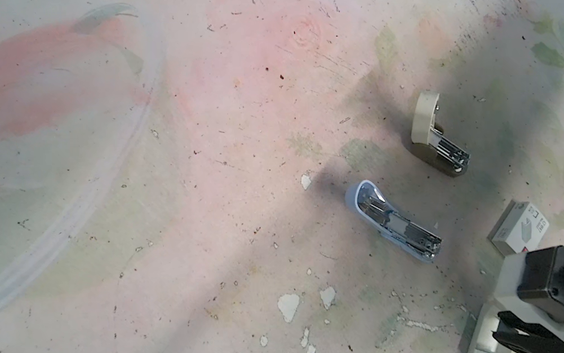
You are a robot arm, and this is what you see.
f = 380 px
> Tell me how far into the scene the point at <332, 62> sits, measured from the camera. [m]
0.377
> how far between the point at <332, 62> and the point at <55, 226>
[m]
0.276
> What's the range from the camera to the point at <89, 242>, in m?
0.296
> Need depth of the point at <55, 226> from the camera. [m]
0.292
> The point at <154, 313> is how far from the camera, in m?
0.297
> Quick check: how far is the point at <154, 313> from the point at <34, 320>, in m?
0.081
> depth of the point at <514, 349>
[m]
0.307
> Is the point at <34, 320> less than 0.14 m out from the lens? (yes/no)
No
